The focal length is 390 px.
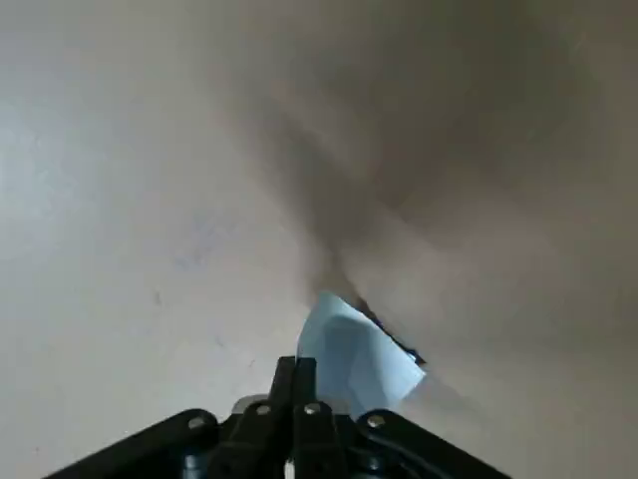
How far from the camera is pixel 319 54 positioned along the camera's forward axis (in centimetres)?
14.6

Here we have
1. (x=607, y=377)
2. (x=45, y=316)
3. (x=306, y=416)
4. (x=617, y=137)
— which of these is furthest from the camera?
(x=45, y=316)

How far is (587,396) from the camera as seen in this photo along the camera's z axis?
0.171 meters

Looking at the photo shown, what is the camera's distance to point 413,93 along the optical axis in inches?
5.74

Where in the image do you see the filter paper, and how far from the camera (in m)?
(353, 359), 0.173 m

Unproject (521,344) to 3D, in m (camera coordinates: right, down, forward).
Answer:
(0.088, 0.045, 0.168)

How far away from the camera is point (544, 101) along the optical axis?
141 millimetres

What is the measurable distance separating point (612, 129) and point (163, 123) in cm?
17.4

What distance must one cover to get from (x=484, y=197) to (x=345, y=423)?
0.101 meters

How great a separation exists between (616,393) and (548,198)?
0.313ft

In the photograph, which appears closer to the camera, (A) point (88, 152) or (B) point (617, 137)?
(B) point (617, 137)

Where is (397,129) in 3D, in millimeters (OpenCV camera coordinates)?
(30, -44, 150)

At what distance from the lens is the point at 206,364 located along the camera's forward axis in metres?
0.191

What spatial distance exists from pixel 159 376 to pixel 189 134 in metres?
0.123

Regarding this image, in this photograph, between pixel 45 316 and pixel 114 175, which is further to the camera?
pixel 45 316

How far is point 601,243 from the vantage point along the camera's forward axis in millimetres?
152

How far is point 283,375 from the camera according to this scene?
0.430 feet

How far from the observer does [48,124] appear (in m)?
0.168
